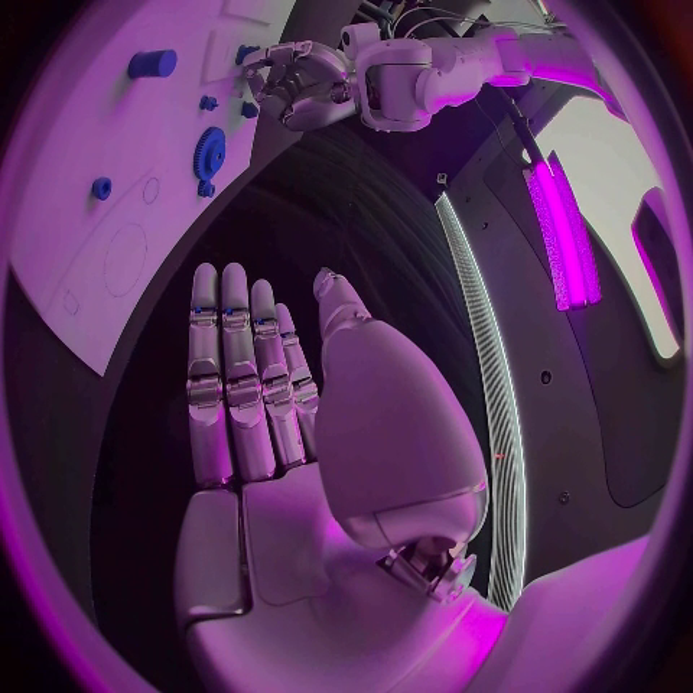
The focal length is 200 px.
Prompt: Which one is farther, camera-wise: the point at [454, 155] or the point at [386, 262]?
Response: The point at [454, 155].

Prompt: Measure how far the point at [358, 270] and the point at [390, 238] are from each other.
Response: 461 millimetres.

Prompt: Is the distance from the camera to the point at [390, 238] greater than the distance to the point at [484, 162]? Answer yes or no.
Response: No.

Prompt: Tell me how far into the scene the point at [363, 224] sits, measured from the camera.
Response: 957 millimetres.

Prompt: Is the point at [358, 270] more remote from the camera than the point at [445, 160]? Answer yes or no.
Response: No.

